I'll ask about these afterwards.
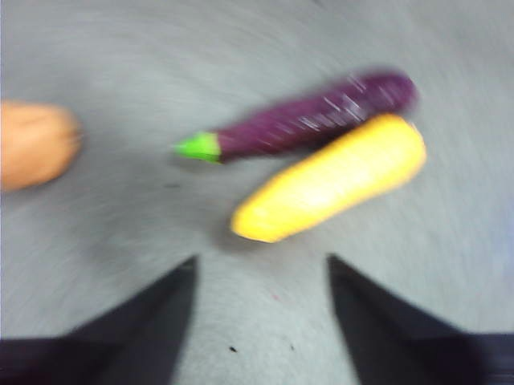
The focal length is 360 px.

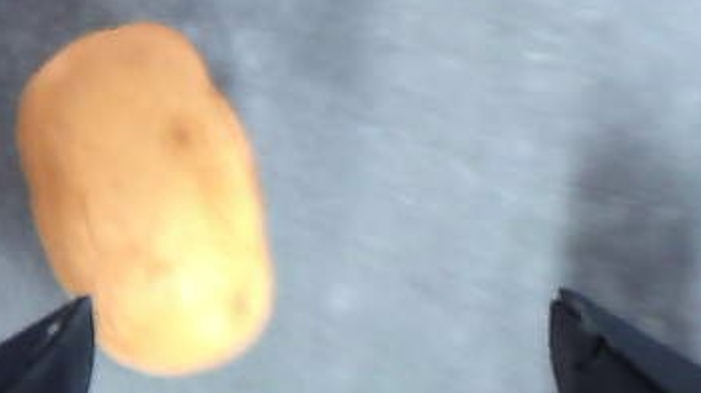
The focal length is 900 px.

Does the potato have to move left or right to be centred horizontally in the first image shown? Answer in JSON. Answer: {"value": "right"}
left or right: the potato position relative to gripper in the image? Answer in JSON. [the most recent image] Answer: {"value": "left"}
